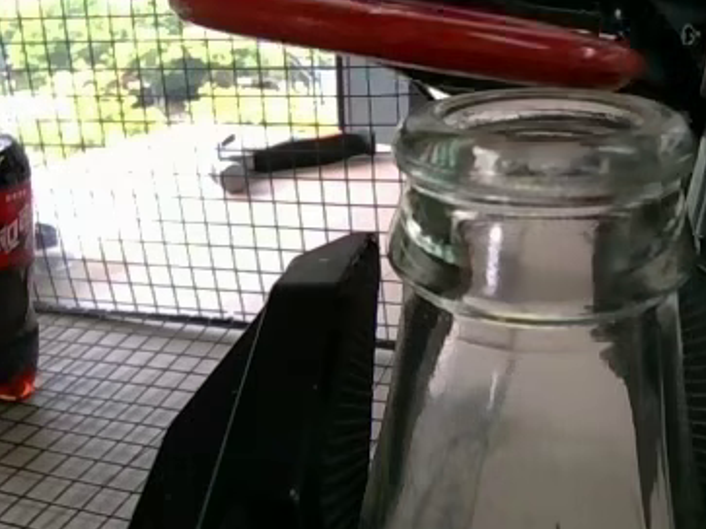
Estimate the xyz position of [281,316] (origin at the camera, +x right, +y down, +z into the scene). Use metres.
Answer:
(-0.007, 0.005, 0.083)

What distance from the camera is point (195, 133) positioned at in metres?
0.726

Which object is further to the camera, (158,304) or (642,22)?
(158,304)

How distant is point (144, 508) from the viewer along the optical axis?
0.220 ft

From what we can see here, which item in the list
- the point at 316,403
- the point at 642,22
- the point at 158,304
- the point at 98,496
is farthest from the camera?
the point at 158,304

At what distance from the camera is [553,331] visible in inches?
3.06

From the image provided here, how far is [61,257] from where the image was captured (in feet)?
1.586

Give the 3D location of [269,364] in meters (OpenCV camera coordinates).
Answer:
(-0.008, 0.009, 0.076)

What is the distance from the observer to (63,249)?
0.497 m

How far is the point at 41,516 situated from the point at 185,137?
487mm

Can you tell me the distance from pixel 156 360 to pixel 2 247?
9.0cm

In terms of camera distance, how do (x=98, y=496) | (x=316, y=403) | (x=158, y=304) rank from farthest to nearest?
(x=158, y=304), (x=98, y=496), (x=316, y=403)

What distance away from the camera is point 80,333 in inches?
16.07

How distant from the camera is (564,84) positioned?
92 millimetres

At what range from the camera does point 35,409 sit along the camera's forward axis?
0.347m

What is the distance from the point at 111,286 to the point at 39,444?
0.138 m

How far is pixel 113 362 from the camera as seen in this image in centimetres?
37.9

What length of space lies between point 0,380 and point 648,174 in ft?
1.061

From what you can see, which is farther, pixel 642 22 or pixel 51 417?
pixel 51 417

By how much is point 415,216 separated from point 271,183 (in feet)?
1.778

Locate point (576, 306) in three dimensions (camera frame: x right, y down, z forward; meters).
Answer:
(0.023, 0.004, 0.076)
